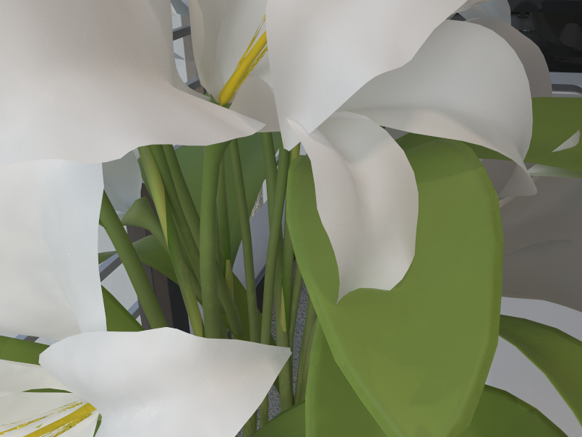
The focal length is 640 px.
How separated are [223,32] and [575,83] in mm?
2121

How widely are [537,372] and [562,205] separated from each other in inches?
21.1

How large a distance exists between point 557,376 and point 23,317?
20 centimetres

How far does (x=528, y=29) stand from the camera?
3.27m

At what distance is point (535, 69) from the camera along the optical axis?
0.30m

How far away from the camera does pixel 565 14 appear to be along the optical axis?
126 inches

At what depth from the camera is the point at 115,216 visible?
0.29 metres

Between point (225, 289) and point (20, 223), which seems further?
point (225, 289)

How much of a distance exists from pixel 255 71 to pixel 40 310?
11cm

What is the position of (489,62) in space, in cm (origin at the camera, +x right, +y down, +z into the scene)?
(6, -5, 20)

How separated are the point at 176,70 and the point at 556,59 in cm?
349

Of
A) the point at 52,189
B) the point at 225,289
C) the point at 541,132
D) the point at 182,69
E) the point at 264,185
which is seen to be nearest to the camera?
the point at 52,189

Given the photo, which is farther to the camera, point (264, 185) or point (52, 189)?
point (264, 185)

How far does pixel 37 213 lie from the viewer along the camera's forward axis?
0.66ft

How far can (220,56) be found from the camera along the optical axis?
0.71ft

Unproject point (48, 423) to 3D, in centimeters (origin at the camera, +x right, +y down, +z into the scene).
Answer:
(-10, 8, 27)

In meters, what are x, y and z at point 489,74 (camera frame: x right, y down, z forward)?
(0.06, -0.05, 0.20)

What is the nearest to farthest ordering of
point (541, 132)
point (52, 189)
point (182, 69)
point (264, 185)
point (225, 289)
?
point (52, 189)
point (541, 132)
point (225, 289)
point (182, 69)
point (264, 185)

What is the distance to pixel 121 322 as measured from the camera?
1.10 ft

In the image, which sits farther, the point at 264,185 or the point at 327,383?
the point at 264,185

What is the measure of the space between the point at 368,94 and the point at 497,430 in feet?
0.58

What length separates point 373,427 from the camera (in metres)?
0.21

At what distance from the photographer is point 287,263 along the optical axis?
0.37 meters
